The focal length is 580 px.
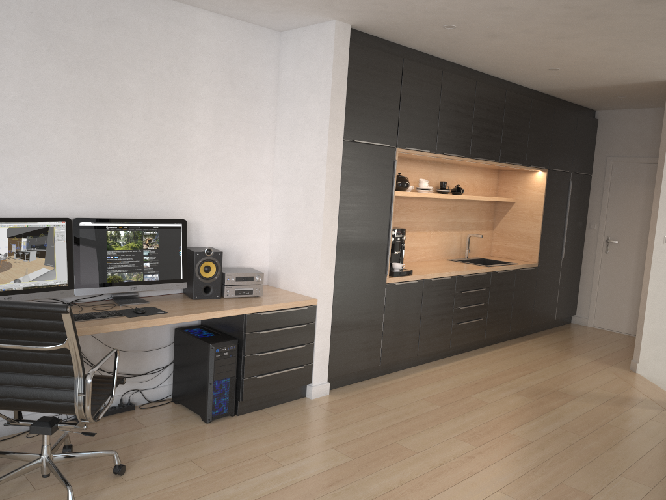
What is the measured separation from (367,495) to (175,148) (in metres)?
2.49

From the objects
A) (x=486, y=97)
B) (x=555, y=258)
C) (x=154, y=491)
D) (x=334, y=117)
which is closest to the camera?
(x=154, y=491)

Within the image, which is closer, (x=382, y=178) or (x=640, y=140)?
(x=382, y=178)

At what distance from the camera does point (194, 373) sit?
3.80 metres

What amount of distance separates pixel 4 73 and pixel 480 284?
4334 mm

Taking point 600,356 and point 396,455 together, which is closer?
point 396,455

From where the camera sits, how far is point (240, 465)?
3.21m

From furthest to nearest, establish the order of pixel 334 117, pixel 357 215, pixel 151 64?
pixel 357 215 > pixel 334 117 > pixel 151 64

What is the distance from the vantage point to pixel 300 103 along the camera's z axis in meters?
4.24

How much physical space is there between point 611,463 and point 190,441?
2.56 meters

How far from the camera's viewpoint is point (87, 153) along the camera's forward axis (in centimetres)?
351

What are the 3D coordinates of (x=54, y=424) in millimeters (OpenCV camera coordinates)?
(-1348, 846, 2796)

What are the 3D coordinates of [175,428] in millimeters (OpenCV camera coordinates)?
(-986, 1116, 3620)

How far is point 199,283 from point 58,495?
1.51m

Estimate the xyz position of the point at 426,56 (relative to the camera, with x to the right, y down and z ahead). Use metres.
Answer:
(0.77, -1.60, 4.76)

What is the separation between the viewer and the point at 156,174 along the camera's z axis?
3.83 m

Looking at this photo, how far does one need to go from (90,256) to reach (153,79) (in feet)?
3.98

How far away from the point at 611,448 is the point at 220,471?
8.17 ft

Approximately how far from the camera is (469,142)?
527cm

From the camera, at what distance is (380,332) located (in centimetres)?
473

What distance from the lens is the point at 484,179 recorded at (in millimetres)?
6614

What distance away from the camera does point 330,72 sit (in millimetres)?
4014

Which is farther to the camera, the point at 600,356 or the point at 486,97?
the point at 600,356
